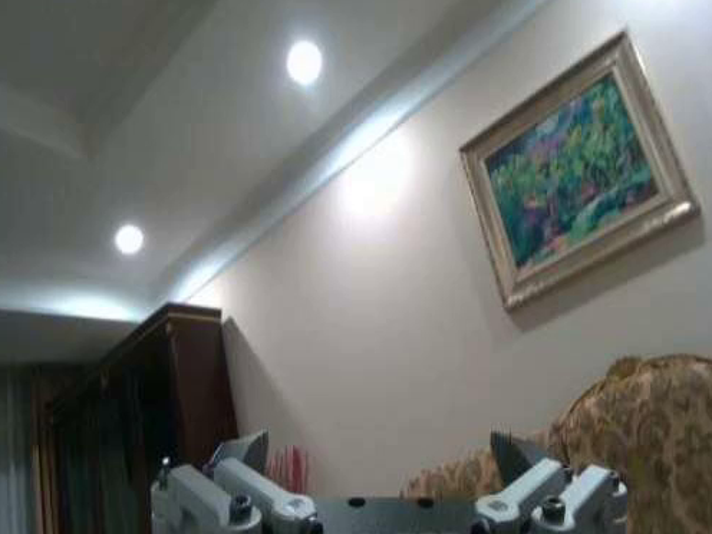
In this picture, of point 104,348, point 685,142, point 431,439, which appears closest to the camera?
point 685,142

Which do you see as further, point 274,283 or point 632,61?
point 274,283

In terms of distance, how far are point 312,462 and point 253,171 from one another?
138.9cm

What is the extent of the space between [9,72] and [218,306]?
1.577 meters

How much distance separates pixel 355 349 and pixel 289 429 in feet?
1.915

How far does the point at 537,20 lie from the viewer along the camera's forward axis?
2.266 m

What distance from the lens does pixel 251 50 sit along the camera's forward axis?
88.44 inches

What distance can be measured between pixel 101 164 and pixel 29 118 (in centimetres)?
35.8

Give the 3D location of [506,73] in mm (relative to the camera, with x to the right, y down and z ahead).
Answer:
(738, -711, 2323)

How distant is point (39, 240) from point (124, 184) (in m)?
0.639

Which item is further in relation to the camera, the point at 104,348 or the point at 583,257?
the point at 104,348

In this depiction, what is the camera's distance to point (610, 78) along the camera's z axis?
79.65 inches

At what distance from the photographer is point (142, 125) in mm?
2379

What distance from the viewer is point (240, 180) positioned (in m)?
2.985

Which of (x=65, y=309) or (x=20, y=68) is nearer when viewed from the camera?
(x=20, y=68)

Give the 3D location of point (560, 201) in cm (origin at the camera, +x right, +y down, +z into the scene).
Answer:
(92.8, -22.1, 212.5)

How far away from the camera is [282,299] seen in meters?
2.956

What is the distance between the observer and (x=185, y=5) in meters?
2.042

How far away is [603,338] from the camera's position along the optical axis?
1946mm

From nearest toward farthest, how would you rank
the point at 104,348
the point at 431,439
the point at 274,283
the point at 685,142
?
the point at 685,142 → the point at 431,439 → the point at 274,283 → the point at 104,348

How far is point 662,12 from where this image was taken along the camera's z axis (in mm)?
1979

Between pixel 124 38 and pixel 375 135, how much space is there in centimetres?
130.8

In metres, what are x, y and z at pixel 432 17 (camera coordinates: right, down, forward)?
(0.395, -0.960, 2.441)
